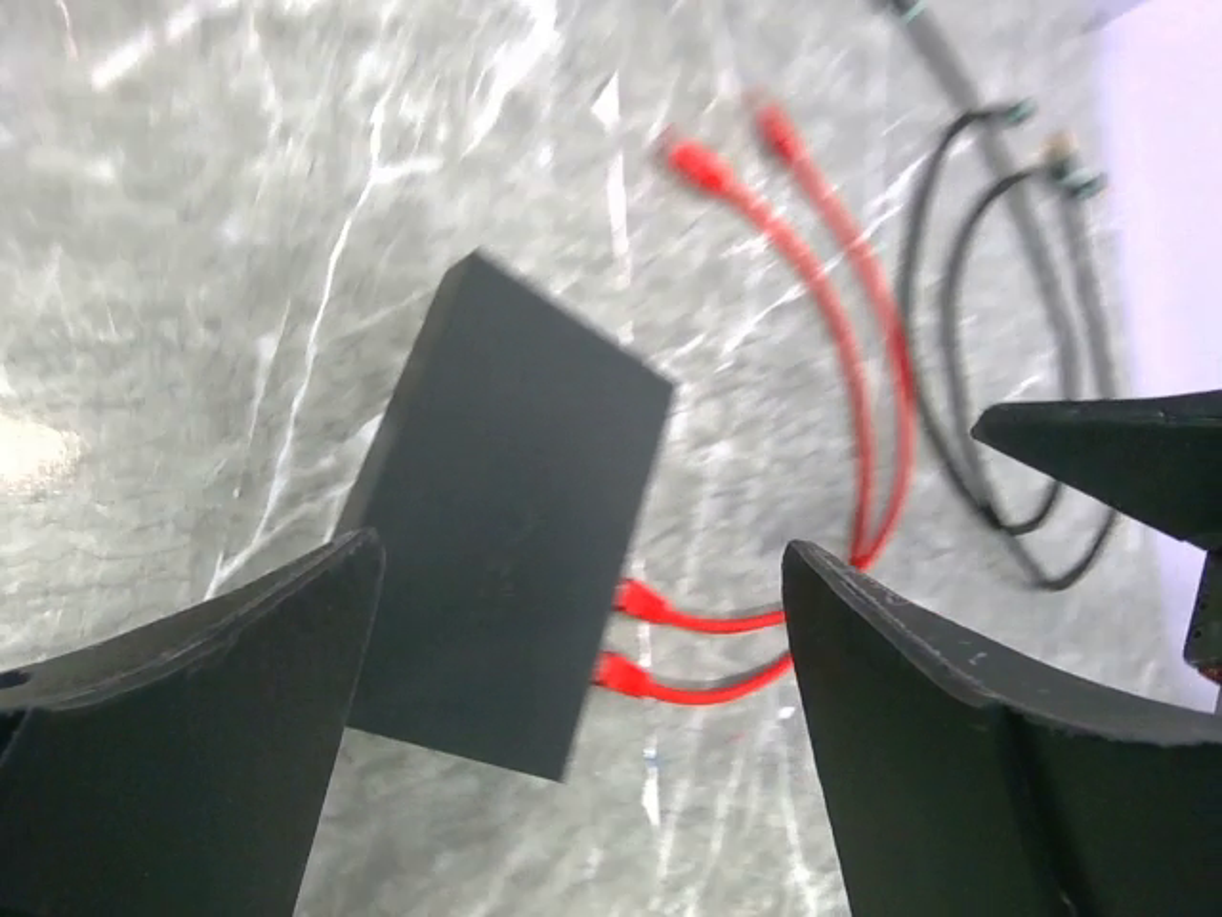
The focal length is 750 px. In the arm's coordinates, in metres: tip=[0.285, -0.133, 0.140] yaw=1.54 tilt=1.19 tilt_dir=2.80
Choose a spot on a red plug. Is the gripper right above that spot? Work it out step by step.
Red plug: at (621, 677)
Spot straight below the gripper: (391, 572)
Gap right in the picture ≈ 0.099 m
Gap up in the picture ≈ -0.035 m
Picture right, in the arm's axes = (cos(yaw), sin(yaw)) = (cos(1.54), sin(1.54)) = (0.031, 1.000)
Picture up, in the arm's axes = (-sin(yaw), cos(yaw)) = (-1.000, 0.031)
Move = gap right × picture right + gap up × picture up = 0.099 × (0.031, 1.000) + (-0.035) × (-1.000, 0.031) = (0.038, 0.098) m
Goal = tip + move = (0.285, -0.133) + (0.038, 0.098) = (0.323, -0.035) m
Distance to move = √(0.038² + 0.098²) = 0.105 m
Lined up (within 0.02 m)? 0.105 ≥ 0.02, so no
